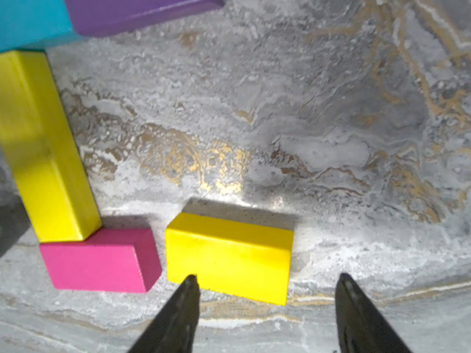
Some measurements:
Please estimate the real-world length of the magenta block at (x=113, y=262), taking its longest visible dimension. approximately 63 mm
Give me the range from the camera to the small yellow block at (x=13, y=75). approximately 115 mm
Tell me which of the magenta block at (x=113, y=262) and the teal block at (x=5, y=3) is more distant from the lens. the magenta block
Give the 3D distance separating the magenta block at (x=113, y=262) and the teal block at (x=5, y=3). approximately 119 mm
